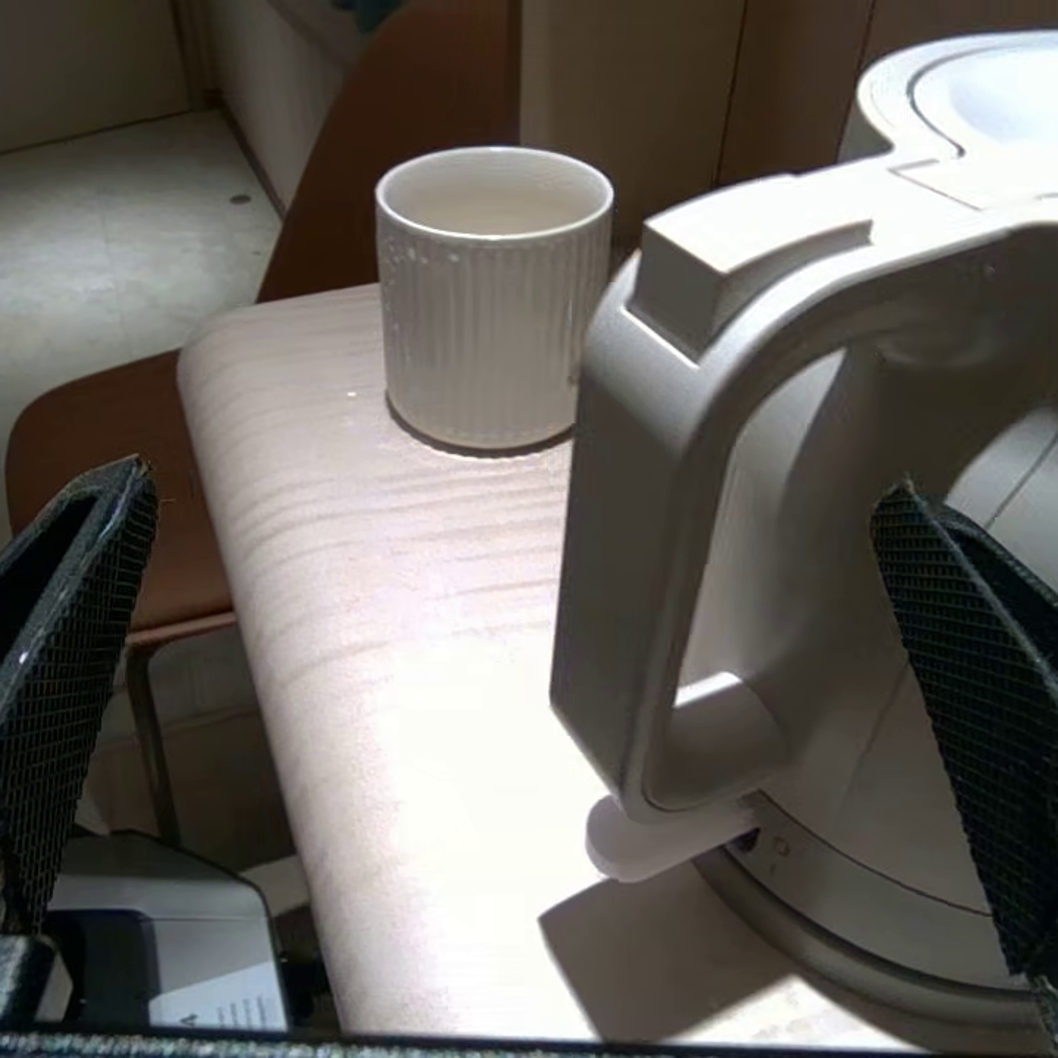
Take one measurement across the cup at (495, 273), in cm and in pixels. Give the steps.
Actual size ≈ 13.5 cm
Opposite edges: (495, 147), (495, 453)
Apparent size = 453 − 147 = 306 px
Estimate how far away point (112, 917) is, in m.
0.81
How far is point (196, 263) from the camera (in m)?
2.58
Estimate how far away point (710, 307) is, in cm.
13.1
